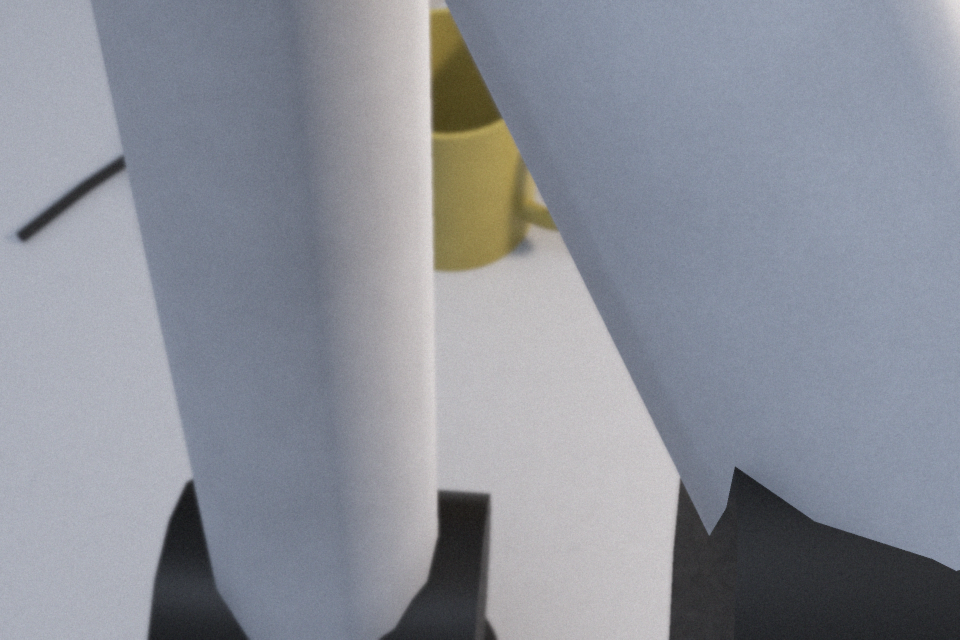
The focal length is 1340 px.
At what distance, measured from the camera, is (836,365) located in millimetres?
172

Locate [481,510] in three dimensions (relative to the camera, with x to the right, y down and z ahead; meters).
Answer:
(0.000, 0.058, 0.405)

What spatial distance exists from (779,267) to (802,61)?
2.6cm

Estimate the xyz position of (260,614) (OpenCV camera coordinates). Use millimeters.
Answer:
(-60, 81, 369)

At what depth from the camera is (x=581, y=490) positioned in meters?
0.56

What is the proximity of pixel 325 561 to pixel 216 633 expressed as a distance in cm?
5.7

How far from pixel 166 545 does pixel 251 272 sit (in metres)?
0.14

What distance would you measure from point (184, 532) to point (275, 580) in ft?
0.17

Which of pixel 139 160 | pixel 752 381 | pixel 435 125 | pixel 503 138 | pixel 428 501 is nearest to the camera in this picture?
pixel 752 381

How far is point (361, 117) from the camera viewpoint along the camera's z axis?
25.7cm

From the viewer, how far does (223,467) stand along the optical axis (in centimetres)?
32.7

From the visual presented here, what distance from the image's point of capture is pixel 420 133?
0.28m

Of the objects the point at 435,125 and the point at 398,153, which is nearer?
the point at 398,153

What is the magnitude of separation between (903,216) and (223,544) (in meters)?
0.24

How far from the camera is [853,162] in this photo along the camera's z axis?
164mm

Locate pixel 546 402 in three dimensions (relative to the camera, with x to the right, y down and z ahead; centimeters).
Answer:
(2.9, 3.6, 58.2)

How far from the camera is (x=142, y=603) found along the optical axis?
529mm

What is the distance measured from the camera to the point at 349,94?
0.829 feet

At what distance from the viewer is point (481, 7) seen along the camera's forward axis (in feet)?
0.57

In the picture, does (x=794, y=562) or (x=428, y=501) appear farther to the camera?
(x=428, y=501)

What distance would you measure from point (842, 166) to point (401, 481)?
0.20 meters

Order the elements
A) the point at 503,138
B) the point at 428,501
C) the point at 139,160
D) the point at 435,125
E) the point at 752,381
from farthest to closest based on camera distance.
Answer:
the point at 435,125
the point at 503,138
the point at 428,501
the point at 139,160
the point at 752,381
